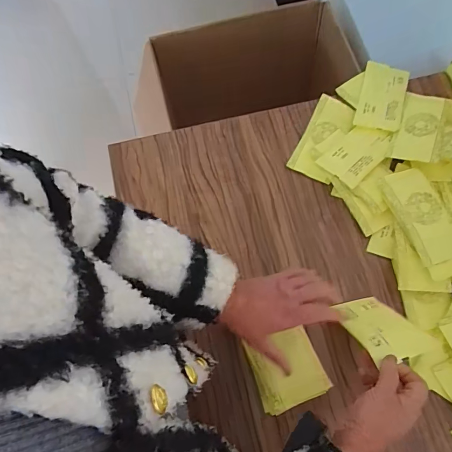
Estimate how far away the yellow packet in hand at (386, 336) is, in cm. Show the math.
Edges: (335, 307), (437, 345)
Physical span ≈ 15.7 cm
Span in pixels = sqrt((437 - 335)^2 + (345 - 307)^2) = 109 px
Focal length ≈ 360 px
Distance = focal length * physical span / span in pixels = 360 * 15.7 / 109 = 51.9 cm
